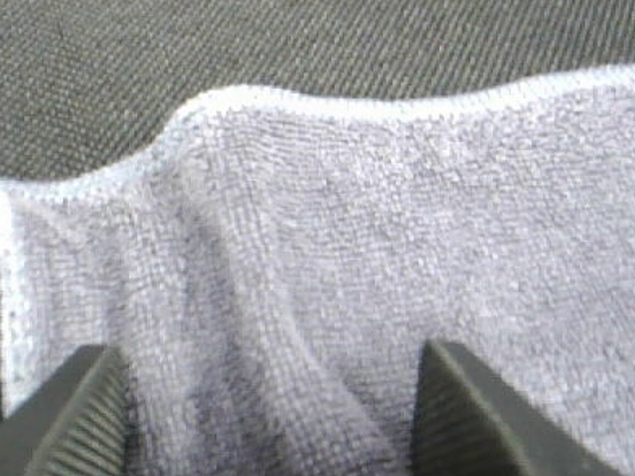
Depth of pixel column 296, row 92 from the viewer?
17.3 cm
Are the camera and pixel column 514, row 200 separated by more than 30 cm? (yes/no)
no
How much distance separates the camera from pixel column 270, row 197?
15.1 cm
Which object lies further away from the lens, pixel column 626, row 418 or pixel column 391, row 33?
pixel column 391, row 33
